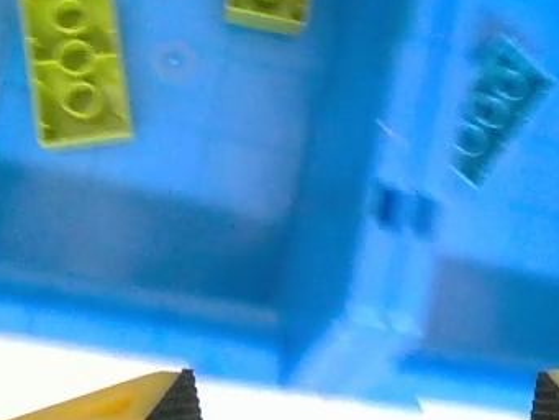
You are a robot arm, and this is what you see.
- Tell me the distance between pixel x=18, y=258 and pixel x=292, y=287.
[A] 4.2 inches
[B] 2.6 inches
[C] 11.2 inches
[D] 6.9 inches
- [A] 4.2 inches
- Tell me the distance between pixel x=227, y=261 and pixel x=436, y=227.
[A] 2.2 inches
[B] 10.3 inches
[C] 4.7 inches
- [C] 4.7 inches
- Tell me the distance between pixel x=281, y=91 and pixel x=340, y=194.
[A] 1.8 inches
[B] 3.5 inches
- [B] 3.5 inches
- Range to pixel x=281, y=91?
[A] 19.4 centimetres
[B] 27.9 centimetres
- [B] 27.9 centimetres
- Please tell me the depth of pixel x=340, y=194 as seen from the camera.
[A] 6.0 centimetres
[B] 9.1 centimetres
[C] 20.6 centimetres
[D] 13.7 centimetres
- [C] 20.6 centimetres
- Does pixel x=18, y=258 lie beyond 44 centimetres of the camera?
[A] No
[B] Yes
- [A] No
